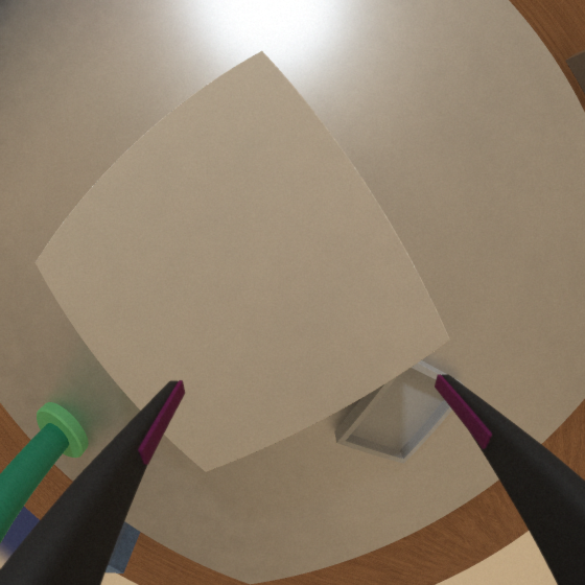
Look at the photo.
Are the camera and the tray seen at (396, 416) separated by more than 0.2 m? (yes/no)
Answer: yes
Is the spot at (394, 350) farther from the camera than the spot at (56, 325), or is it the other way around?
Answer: The spot at (56, 325) is further.
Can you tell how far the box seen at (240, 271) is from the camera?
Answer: Maybe 0.137 m.
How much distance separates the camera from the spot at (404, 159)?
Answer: 0.213 m, roughly.
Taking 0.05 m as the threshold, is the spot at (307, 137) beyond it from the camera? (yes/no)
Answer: yes
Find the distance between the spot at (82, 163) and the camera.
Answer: The depth is 0.209 m.
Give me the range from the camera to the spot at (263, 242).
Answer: The depth is 0.134 m.
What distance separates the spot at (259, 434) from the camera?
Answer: Somewhere near 0.162 m.
